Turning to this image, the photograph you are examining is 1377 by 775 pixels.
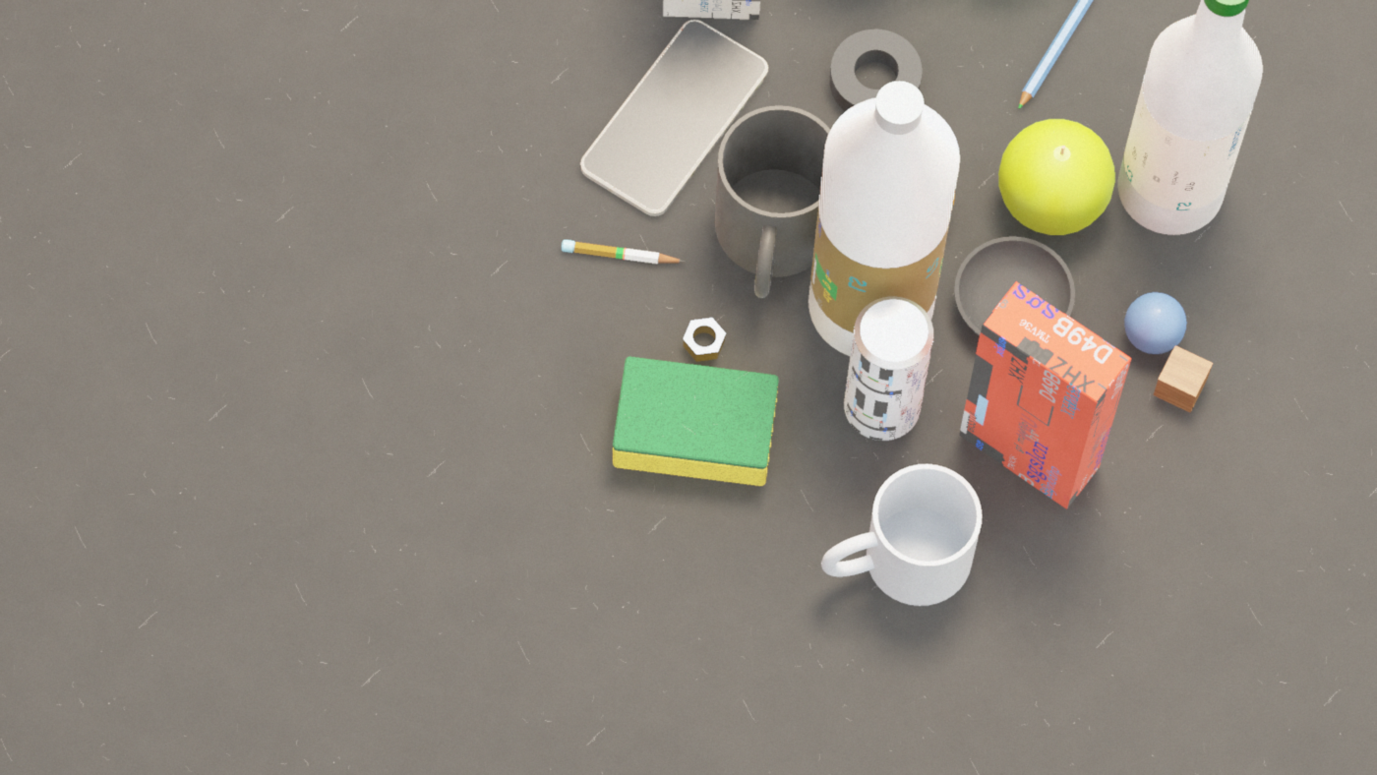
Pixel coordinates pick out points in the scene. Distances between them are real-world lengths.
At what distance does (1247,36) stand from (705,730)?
588 mm

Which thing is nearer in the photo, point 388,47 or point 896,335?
point 896,335

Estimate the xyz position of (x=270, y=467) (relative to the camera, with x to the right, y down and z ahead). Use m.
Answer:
(-0.288, 0.055, 2.839)

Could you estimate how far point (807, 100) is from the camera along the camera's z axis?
2956mm

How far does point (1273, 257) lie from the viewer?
2914mm

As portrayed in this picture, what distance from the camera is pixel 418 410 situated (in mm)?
2857

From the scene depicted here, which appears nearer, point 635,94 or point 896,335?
point 896,335

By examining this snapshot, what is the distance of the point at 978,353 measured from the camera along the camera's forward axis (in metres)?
2.722

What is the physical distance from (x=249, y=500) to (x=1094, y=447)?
578mm

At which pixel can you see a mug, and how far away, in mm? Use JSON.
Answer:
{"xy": [916, 536], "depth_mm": 2823}

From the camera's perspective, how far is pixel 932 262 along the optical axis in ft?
9.063

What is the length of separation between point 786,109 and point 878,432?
0.759ft

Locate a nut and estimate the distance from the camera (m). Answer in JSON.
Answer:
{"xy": [706, 328], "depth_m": 2.877}

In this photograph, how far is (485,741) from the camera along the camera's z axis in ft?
9.072

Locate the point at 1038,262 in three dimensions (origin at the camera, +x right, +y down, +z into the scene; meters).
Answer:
(0.246, -0.088, 2.897)

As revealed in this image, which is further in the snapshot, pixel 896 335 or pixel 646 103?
pixel 646 103

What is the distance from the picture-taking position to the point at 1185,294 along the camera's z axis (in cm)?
290.2

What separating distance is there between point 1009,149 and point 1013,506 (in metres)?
0.252

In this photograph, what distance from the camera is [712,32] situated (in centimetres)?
296.6
